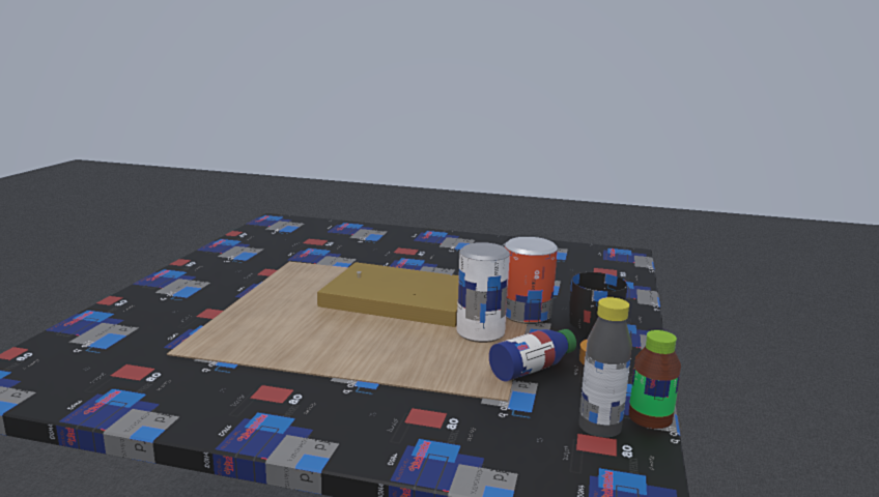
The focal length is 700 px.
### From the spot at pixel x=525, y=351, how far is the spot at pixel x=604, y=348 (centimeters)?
14.1

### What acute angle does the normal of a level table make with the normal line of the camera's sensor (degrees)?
72

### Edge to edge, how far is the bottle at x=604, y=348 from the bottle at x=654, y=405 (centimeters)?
1.7

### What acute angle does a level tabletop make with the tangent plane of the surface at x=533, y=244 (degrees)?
0

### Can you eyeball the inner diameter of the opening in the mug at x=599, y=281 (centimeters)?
7.6

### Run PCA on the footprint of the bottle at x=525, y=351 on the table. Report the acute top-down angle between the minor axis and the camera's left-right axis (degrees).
54

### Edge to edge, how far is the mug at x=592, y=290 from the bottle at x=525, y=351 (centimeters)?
8.7

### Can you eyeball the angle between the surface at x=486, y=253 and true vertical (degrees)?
88

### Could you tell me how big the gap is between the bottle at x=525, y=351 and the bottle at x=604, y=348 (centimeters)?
8.7

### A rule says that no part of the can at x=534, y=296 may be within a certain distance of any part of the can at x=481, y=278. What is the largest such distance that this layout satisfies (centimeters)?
2.8

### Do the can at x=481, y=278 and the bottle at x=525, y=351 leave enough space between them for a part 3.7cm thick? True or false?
True.

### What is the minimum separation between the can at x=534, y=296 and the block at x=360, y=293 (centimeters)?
5.0

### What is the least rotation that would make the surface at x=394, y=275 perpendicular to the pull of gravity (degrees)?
0

